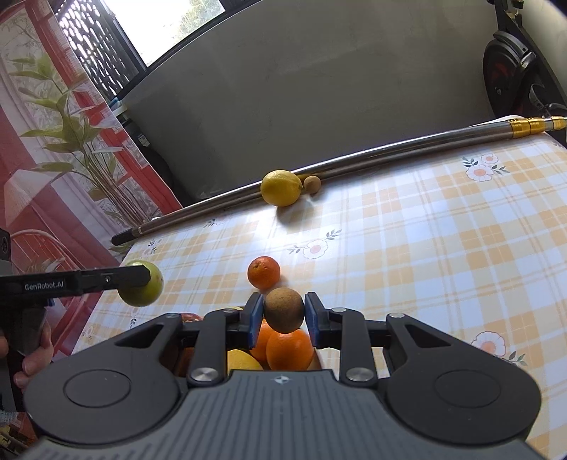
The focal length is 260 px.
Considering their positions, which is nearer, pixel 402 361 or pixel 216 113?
pixel 402 361

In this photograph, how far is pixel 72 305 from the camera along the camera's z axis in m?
0.676

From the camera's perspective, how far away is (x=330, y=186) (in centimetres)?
39.8

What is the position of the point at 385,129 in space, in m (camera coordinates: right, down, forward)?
(0.557, -0.559, 1.261)

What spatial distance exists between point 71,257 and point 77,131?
0.468 metres

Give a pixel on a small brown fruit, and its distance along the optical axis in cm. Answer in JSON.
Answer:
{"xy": [312, 184], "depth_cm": 39.2}

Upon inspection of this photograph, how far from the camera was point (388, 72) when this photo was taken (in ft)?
3.425

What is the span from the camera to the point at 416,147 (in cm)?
34.0

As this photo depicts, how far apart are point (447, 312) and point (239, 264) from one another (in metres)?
0.267

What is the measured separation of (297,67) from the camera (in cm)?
113.7

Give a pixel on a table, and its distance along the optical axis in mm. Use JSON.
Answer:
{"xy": [443, 230], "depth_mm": 241}

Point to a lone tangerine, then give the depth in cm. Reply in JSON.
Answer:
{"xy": [263, 272], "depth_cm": 28.7}

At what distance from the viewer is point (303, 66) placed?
1.126 m

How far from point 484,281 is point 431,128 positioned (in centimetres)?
132.8

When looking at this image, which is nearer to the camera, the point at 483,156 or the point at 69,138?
the point at 483,156

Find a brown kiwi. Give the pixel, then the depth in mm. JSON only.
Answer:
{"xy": [284, 309], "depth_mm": 123}

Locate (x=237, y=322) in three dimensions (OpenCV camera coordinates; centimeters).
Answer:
(-1.7, 3.4, 9.7)

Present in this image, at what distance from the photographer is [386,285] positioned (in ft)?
0.764

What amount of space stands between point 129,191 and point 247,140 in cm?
79.6

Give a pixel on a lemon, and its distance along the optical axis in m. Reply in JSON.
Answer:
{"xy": [281, 187], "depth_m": 0.382}

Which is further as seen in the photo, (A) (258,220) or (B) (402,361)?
(A) (258,220)

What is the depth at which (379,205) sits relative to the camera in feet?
1.038
